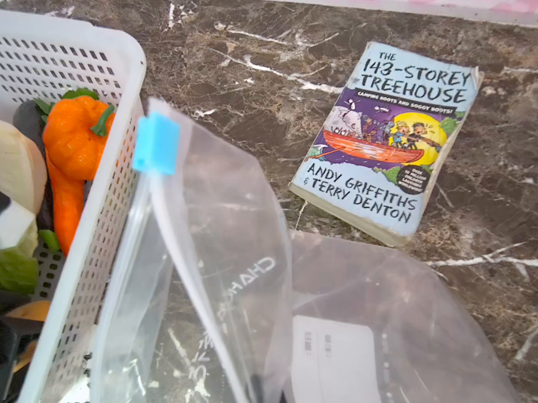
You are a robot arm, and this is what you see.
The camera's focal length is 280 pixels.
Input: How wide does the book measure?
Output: It's about 126 millimetres across.
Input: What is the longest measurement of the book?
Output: It comes to about 203 millimetres.
